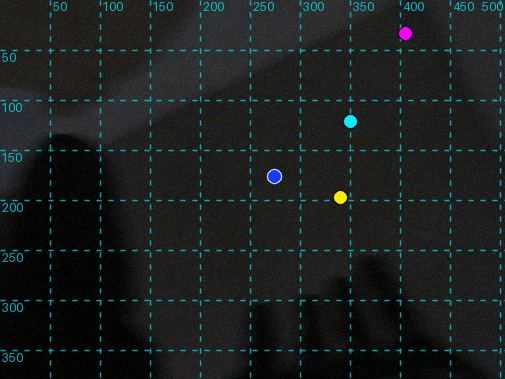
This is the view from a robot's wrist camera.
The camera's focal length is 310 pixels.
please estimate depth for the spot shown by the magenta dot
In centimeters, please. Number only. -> 66.8
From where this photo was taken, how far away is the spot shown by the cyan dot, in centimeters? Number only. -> 68.2
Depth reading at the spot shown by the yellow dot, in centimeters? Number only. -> 67.4
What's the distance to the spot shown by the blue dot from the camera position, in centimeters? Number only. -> 71.1
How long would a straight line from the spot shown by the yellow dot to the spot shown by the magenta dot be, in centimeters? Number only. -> 38.5
